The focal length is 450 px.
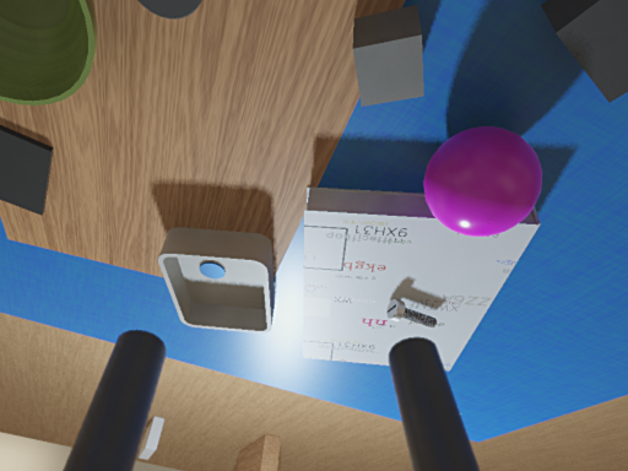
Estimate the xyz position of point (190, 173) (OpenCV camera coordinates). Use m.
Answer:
(-0.094, -0.047, 0.341)

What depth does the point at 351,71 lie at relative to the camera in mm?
272

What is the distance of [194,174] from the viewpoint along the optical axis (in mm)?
341

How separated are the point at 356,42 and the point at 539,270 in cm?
27.2

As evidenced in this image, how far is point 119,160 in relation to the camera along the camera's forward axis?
335 mm

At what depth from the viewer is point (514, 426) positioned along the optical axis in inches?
26.77

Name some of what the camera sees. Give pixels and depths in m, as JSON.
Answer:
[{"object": "book", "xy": [390, 264], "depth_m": 0.367}, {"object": "coin", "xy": [212, 270], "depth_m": 0.426}, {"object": "tray", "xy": [227, 292], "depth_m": 0.457}, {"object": "bowl", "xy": [0, 26], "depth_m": 0.255}, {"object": "bolt", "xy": [400, 310], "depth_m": 0.390}, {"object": "block", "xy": [389, 55], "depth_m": 0.230}]

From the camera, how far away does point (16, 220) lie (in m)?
0.397

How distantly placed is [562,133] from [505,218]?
0.079 metres

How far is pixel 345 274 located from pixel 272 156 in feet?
0.394

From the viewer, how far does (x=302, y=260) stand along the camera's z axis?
16.24 inches

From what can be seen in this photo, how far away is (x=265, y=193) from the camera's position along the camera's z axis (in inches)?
13.82

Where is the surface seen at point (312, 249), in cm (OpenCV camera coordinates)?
(-0.2, 1.1, 36.0)

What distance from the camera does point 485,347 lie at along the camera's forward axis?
0.508 metres
